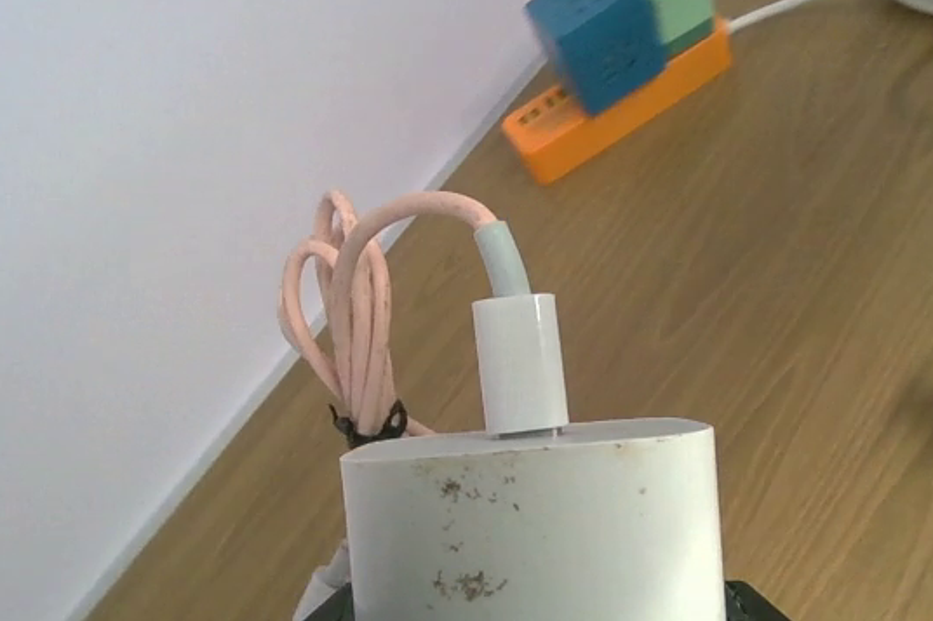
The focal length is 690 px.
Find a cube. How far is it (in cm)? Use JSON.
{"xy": [592, 21], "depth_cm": 39.3}
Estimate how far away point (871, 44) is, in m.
0.431
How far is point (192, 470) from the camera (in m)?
0.462
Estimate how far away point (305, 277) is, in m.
0.484
